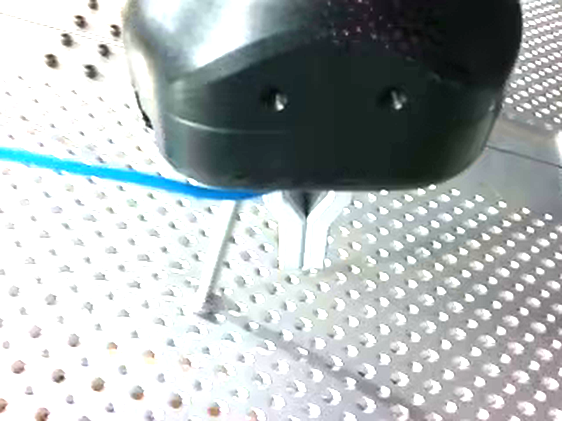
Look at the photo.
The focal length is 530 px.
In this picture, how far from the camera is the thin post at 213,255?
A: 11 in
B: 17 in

A

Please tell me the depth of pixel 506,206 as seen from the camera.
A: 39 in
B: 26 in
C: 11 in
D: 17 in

D

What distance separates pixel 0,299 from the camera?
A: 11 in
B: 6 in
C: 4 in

A

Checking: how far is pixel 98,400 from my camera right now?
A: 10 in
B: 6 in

A

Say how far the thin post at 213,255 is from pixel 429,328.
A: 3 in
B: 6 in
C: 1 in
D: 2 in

B

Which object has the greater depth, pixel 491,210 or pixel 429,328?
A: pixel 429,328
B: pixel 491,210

B

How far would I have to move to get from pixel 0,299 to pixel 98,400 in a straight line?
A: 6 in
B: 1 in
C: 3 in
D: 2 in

C

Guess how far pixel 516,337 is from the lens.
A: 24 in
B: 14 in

B

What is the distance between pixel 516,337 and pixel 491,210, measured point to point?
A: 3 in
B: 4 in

B

